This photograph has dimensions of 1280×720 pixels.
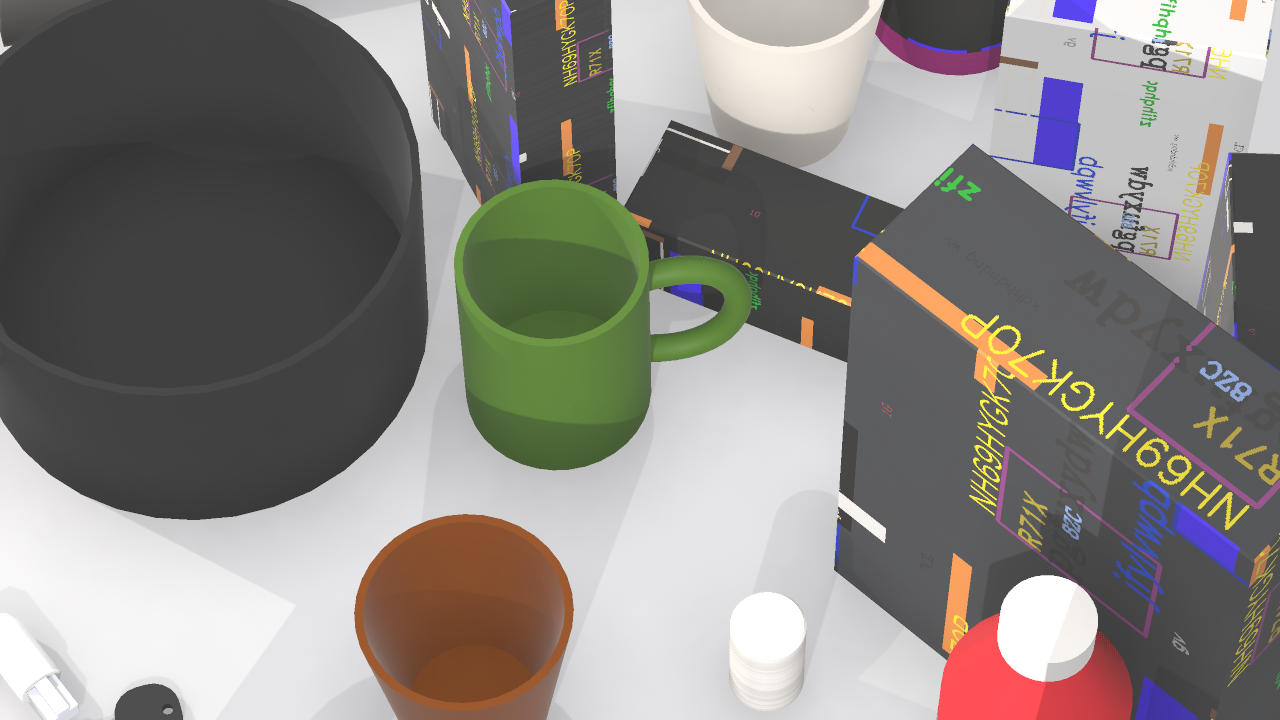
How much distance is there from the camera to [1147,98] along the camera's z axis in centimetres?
142.7

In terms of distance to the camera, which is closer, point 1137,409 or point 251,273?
point 1137,409

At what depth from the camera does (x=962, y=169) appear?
1.314 meters

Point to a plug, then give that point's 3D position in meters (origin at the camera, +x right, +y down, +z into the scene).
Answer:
(32, 672), at (-0.211, 0.108, 1.453)

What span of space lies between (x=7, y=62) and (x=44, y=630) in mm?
201

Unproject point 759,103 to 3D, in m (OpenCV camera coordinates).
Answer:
(0.043, -0.093, 1.521)

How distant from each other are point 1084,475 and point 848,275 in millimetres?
229

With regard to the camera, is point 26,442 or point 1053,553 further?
point 26,442

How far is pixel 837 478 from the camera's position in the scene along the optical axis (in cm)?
150.3

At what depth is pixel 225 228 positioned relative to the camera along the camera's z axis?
1554 millimetres

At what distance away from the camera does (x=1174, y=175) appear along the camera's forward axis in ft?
4.803

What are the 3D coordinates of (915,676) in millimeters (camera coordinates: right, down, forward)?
(96, 111, 1464)

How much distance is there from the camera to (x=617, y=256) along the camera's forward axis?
148.3 cm

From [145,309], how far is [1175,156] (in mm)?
380

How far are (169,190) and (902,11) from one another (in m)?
0.282

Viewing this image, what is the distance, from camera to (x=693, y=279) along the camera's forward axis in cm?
145.9

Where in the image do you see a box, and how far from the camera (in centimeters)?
[1132, 117], 143.9 centimeters

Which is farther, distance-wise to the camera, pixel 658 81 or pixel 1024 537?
pixel 658 81

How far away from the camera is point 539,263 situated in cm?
150.5
